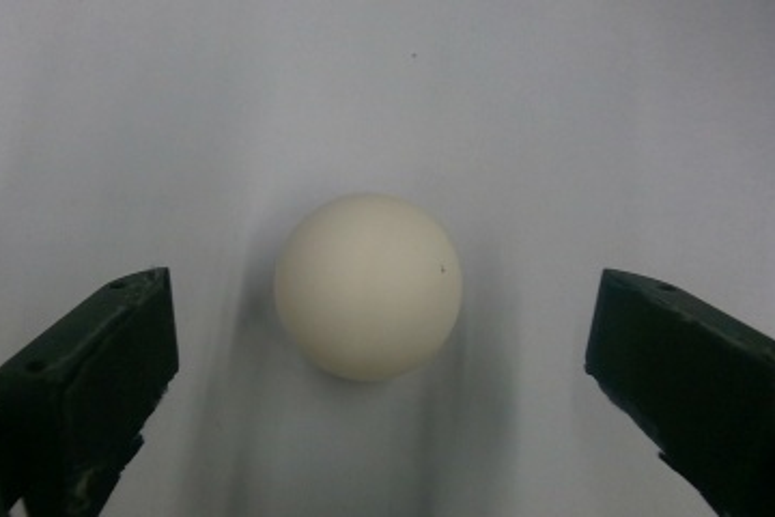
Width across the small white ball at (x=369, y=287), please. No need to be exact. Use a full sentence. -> The real-world width of the small white ball at (x=369, y=287) is close to 38 mm.
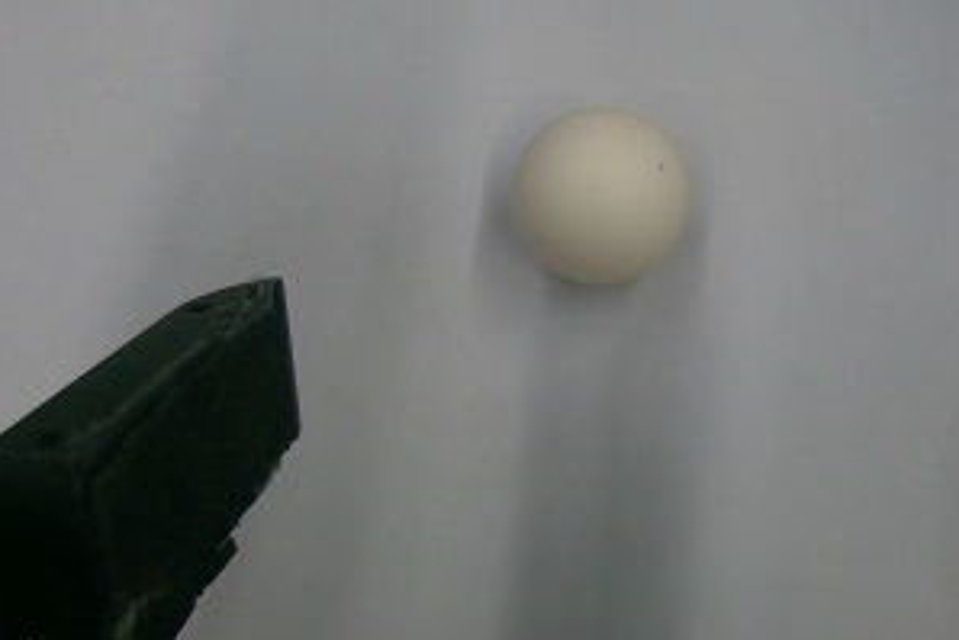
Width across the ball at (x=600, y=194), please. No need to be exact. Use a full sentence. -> The real-world width of the ball at (x=600, y=194) is close to 39 mm.
